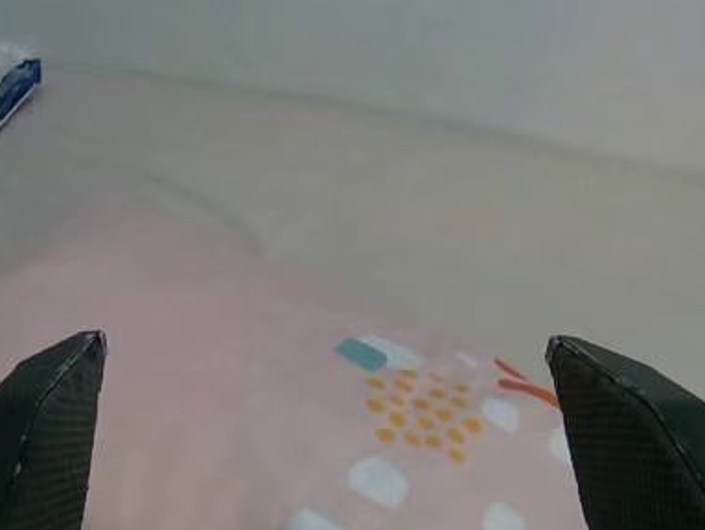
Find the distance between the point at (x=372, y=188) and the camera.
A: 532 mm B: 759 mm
B
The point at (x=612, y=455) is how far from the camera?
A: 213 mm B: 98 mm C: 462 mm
B
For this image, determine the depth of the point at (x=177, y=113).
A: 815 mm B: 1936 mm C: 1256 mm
A
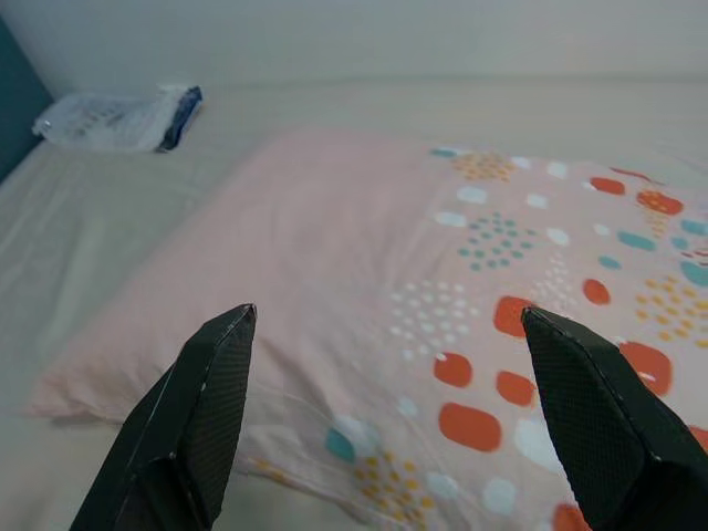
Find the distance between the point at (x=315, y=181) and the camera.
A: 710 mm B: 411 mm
B
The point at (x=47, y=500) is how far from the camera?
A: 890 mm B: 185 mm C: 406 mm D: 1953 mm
C
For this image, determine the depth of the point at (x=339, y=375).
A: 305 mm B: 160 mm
A
